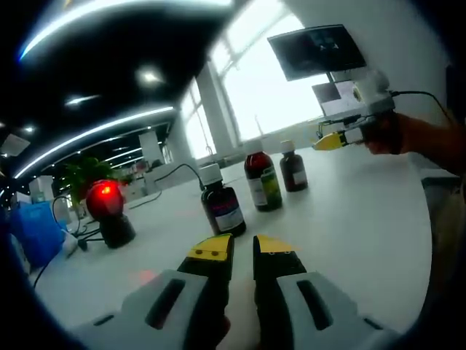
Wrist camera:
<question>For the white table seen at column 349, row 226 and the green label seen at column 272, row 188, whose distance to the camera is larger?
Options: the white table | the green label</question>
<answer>the green label</answer>
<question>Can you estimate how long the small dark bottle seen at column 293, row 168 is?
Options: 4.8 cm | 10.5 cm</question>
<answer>10.5 cm</answer>
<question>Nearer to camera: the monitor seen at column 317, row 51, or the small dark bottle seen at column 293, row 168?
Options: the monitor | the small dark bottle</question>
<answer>the small dark bottle</answer>
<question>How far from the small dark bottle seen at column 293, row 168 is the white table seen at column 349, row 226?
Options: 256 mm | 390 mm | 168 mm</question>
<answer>168 mm</answer>
